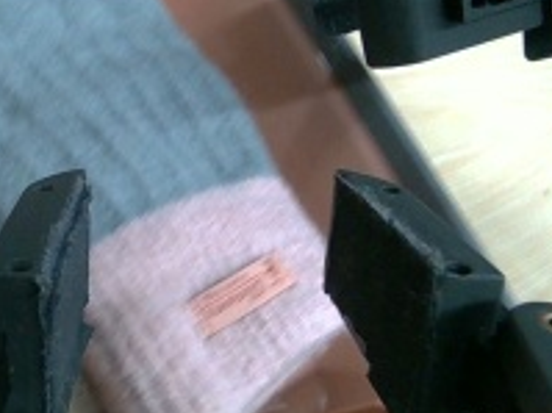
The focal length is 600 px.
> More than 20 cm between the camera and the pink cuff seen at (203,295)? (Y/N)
N
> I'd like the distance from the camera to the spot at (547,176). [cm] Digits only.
44.6
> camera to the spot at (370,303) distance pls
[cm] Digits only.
9.3
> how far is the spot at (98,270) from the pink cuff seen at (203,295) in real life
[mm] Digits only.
27
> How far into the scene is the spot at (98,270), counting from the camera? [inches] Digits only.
5.7
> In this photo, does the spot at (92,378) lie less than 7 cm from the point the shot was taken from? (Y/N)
N
